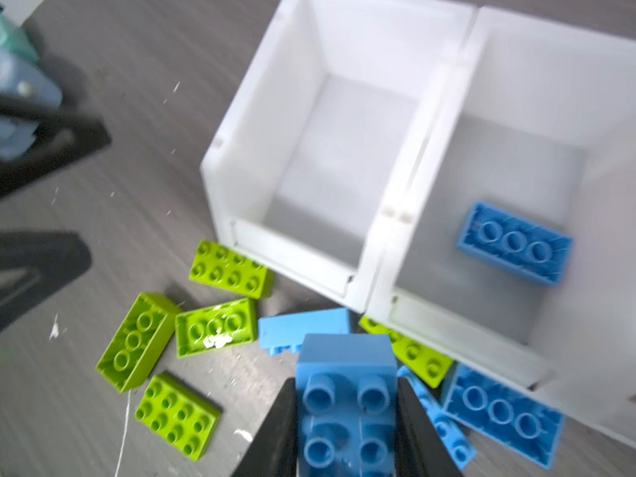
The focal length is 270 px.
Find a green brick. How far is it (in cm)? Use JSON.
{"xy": [142, 336], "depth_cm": 21.7}
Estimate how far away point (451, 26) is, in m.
0.160
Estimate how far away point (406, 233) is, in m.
0.139
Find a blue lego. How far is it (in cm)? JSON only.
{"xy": [520, 246], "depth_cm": 18.0}
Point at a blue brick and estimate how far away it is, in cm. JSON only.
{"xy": [487, 406], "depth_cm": 17.2}
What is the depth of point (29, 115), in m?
0.130
